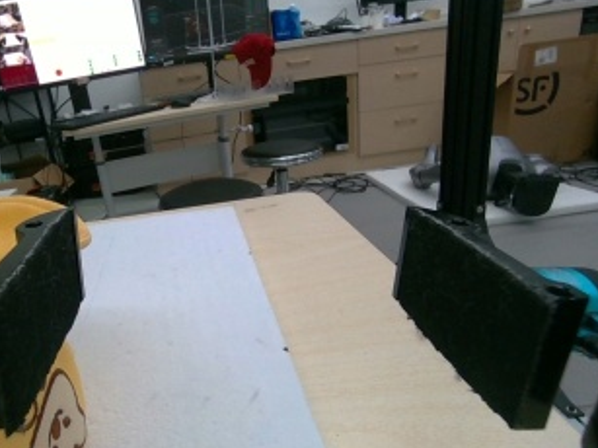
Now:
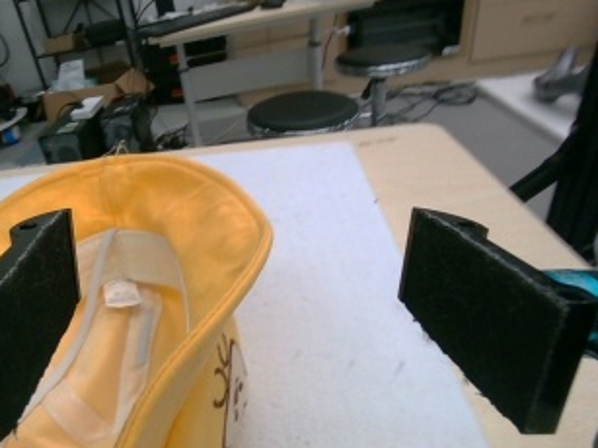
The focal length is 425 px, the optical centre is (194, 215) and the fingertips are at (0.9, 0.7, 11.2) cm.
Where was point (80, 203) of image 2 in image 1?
out of view
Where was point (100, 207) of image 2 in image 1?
out of view
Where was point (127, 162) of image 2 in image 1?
out of view
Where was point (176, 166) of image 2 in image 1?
[24, 205]
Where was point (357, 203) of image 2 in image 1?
[233, 256]
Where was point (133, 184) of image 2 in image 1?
out of view
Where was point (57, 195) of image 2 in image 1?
out of view
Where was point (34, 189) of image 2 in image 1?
out of view
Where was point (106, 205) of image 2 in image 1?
out of view
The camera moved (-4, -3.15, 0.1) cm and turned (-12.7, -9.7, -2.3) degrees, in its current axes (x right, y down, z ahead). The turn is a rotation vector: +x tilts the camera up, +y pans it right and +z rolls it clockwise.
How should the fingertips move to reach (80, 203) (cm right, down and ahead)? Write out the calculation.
Match in image 1: out of view, so can't triangulate
Depth ≈ 24.5 cm
Right of the camera = (x - centre x) · depth / focal length = (80 - 194) · 24.5 / 425 = -6.6 cm
Down from the camera = (y - centre y) · depth / focal length = (203 - 215) · 24.5 / 425 = -0.7 cm
From the fingertips = (right, down, depth) - fingertips = (-6.6, -0.7, 24.5) - (0.9, 0.7, 11.2) = (-7.5, -1.4, 13.3) cm
If I closed now, would that point be between the fingertips? no
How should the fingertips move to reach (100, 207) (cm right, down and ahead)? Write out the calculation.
Match in image 1: out of view, so can't triangulate
Depth ≈ 24.5 cm
Right of the camera = (x - centre x) · depth / focal length = (100 - 194) · 24.5 / 425 = -5.4 cm
Down from the camera = (y - centre y) · depth / focal length = (207 - 215) · 24.5 / 425 = -0.5 cm
From the fingertips = (right, down, depth) - fingertips = (-5.4, -0.5, 24.5) - (0.9, 0.7, 11.2) = (-6.3, -1.2, 13.3) cm
If I closed now, would that point be between the fingertips? no
